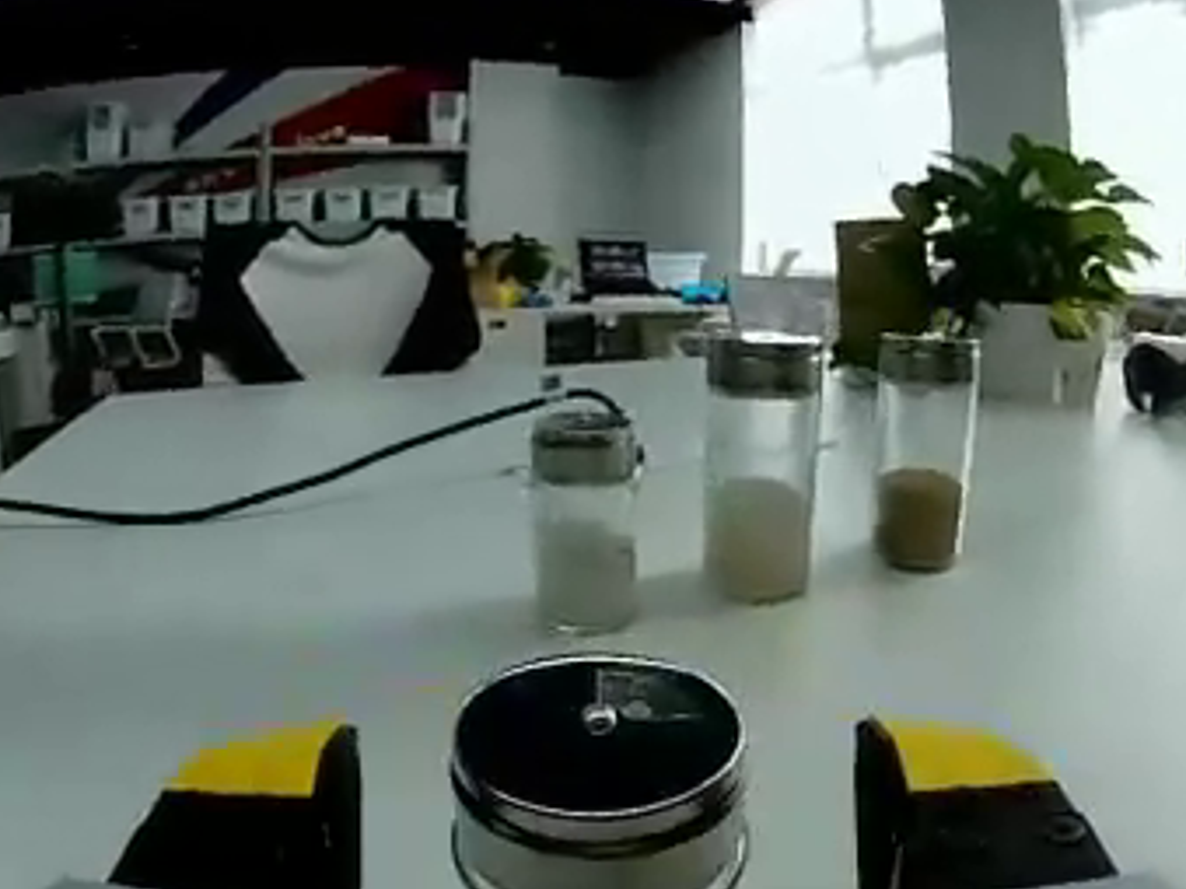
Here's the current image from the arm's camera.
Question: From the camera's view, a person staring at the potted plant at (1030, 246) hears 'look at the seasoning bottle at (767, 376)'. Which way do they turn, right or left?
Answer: left

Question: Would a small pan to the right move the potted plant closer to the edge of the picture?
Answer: no

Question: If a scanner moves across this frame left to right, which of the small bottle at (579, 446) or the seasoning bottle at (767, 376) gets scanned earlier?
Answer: the small bottle

